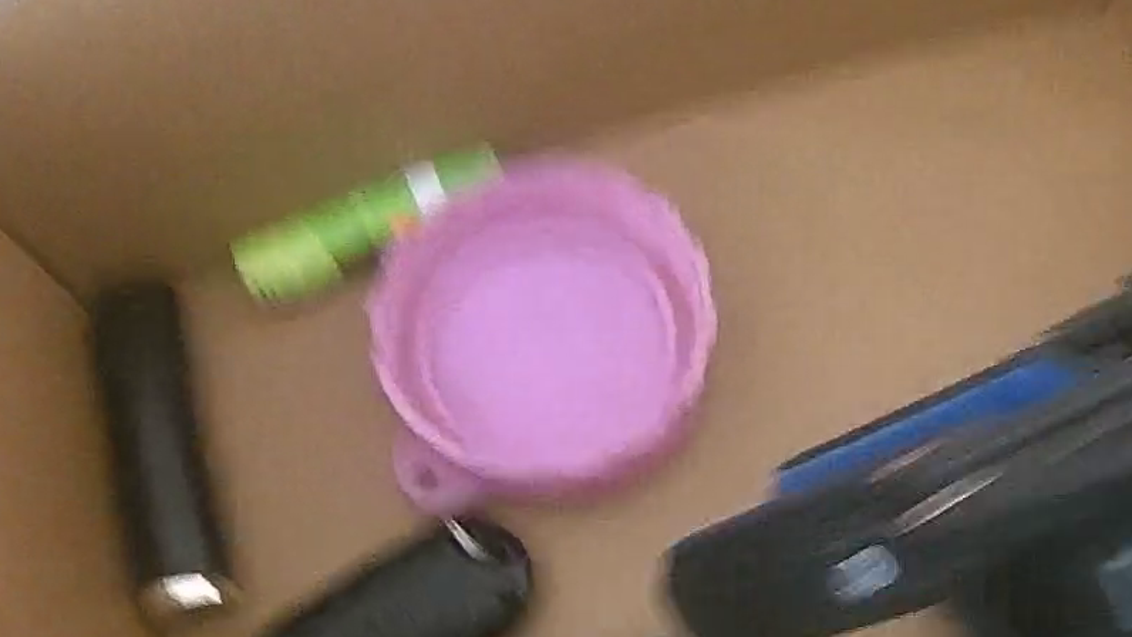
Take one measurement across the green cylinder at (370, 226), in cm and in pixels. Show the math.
Physical size ≈ 6.0 cm
Endpoints: (241, 281), (496, 174)
Apparent size = √((496 - 241)² + (281 - 174)²) = 277 px
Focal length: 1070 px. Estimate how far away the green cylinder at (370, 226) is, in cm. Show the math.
Depth = focal length × physical size / apparent size = 1070 × 6.0 / 277 = 23.2 cm
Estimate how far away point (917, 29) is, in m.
0.240
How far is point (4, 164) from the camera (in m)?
0.169
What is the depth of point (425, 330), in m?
0.211
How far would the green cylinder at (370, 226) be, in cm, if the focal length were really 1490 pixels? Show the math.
Depth = focal length × physical size / apparent size = 1490 × 6.0 / 277 = 32.3 cm
